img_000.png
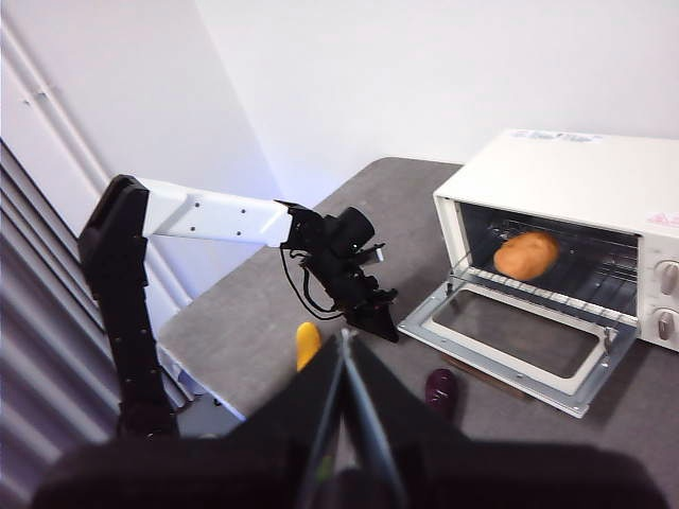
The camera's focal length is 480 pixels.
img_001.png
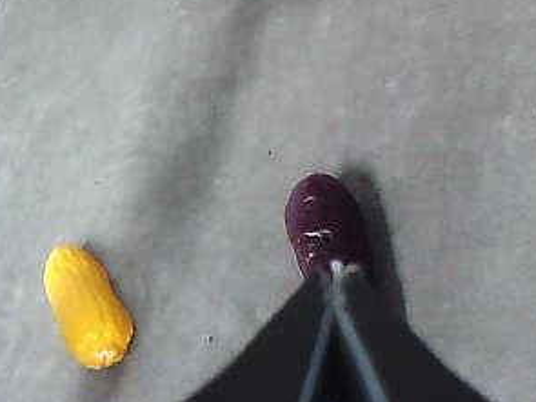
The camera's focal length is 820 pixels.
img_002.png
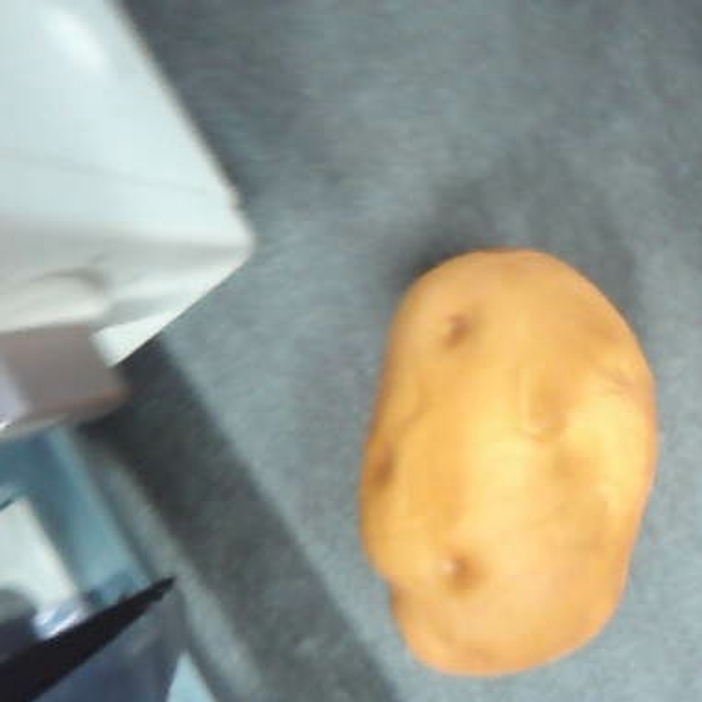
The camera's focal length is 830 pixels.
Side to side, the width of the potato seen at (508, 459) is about 6.1 centimeters.
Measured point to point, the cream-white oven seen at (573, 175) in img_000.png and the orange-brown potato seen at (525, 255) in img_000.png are 12.4 centimeters apart.
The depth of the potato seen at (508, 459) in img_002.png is 16.3 centimeters.
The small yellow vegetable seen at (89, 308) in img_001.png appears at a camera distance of 61.0 centimeters.
